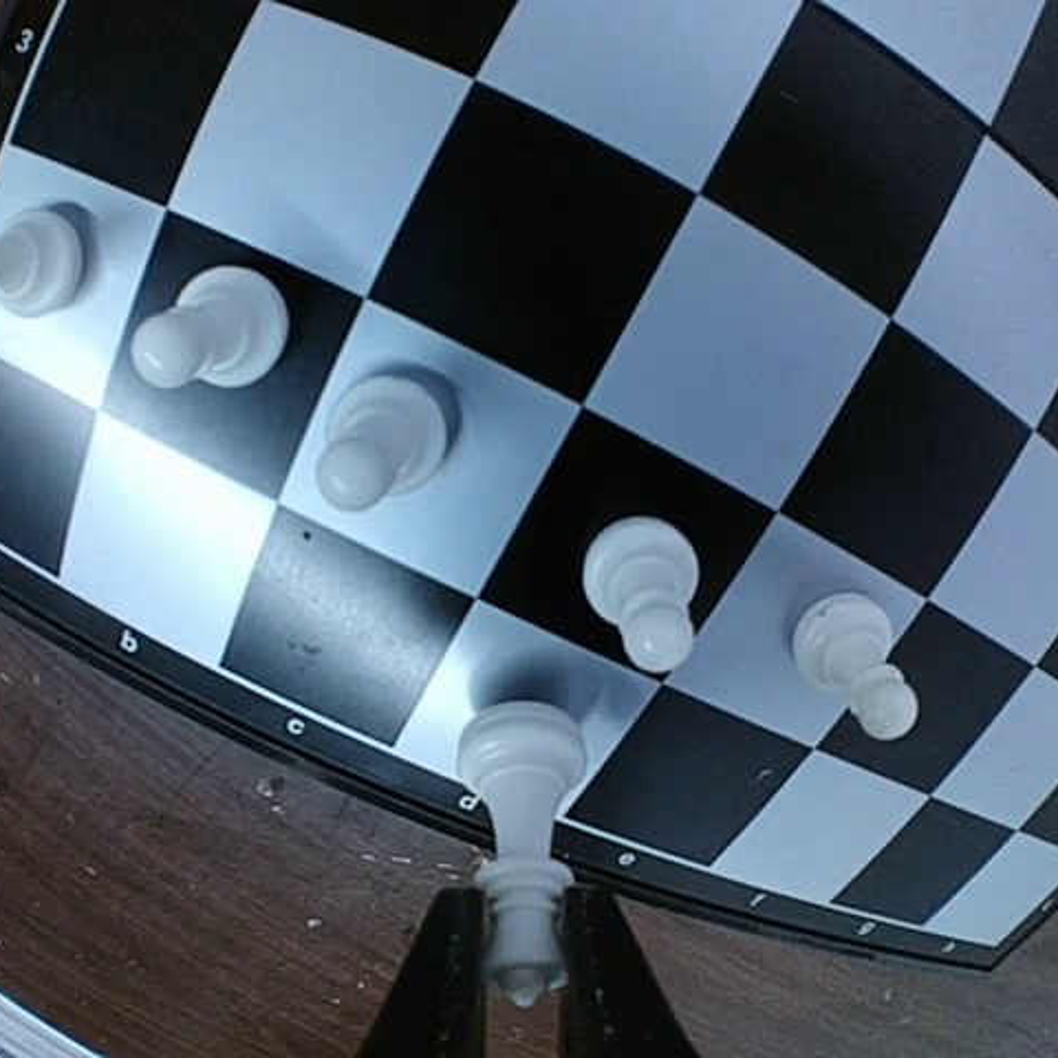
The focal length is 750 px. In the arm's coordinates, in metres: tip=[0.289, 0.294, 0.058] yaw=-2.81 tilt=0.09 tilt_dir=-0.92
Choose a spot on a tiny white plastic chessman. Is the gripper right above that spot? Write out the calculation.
Tiny white plastic chessman: at (843, 638)
Spot straight below the gripper: (521, 923)
Offset right in the picture ≈ 0.047 m
Offset up in the picture ≈ 0.032 m
Picture right, in the arm's axes = (cos(yaw), sin(yaw)) = (cos(-2.81), sin(-2.81)) = (-0.946, -0.326)
Picture up, in the arm's axes = (-sin(yaw), cos(yaw)) = (0.326, -0.946)
Move = offset right * picture right + offset up * picture up = 0.047 * (-0.946, -0.326) + 0.032 * (0.326, -0.946) = (-0.034, -0.046) m
Goal = tip + move = (0.289, 0.294) + (-0.034, -0.046) = (0.255, 0.248) m
Distance to move = sqrt((-0.034)^2 + (-0.046)^2) = 0.057 m
Lined up (within 0.02 m)? 0.057 >= 0.02, so no
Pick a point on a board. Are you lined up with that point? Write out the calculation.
Board: at (810, 285)
Spot straight below the gripper: (521, 923)
Offset right in the picture ≈ 0.039 m
Offset up in the picture ≈ 0.081 m
Picture right, in the arm's axes = (cos(yaw), sin(yaw)) = (cos(-2.81), sin(-2.81)) = (-0.946, -0.326)
Picture up, in the arm's axes = (-sin(yaw), cos(yaw)) = (0.326, -0.946)
Move = offset right * picture right + offset up * picture up = 0.039 * (-0.946, -0.326) + 0.081 * (0.326, -0.946) = (-0.010, -0.089) m
Goal = tip + move = (0.289, 0.294) + (-0.010, -0.089) = (0.279, 0.205) m
Distance to move = sqrt((-0.010)^2 + (-0.089)^2) = 0.090 m
Lined up (within 0.02 m)? 0.090 >= 0.02, so no
